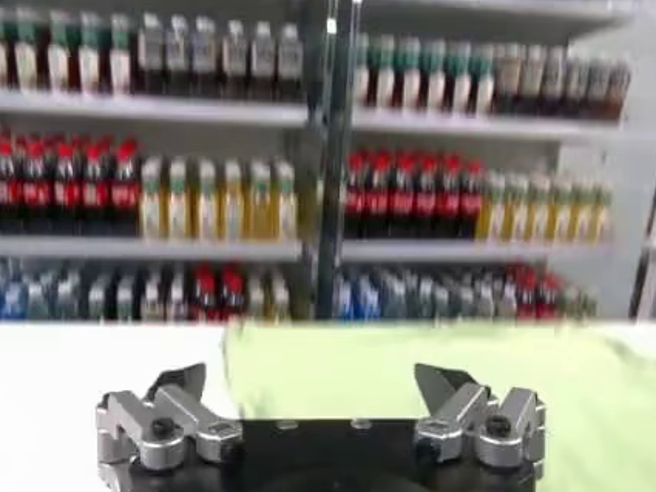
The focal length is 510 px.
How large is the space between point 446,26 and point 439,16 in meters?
0.06

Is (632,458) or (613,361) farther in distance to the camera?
(613,361)

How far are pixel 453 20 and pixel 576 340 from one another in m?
0.99

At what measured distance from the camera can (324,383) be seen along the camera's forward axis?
18.15 inches

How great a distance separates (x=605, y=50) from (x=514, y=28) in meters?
0.36

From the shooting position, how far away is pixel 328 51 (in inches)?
46.61

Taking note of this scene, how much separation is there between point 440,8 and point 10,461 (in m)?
1.27

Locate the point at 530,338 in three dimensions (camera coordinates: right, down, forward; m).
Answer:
(0.218, 0.101, 0.572)

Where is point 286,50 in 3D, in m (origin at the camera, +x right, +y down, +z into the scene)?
(-0.101, -0.465, 1.207)

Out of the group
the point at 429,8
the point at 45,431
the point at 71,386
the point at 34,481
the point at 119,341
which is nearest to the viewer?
the point at 34,481

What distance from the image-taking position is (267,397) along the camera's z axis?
433 millimetres

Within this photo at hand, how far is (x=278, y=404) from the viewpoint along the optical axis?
0.42 metres

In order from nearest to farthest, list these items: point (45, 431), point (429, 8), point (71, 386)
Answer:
point (45, 431)
point (71, 386)
point (429, 8)

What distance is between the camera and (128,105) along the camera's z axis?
1056mm

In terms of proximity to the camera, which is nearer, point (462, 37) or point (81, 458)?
point (81, 458)

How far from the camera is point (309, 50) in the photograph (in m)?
1.22

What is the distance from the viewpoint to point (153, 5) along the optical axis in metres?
1.19

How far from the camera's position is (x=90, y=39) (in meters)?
1.03

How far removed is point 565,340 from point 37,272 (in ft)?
3.75

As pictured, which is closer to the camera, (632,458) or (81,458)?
(81,458)

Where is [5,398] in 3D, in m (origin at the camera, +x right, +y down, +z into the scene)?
(-0.271, 0.128, 0.401)

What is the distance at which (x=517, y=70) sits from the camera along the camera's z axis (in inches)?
49.77

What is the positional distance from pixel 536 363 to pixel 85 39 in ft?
3.39
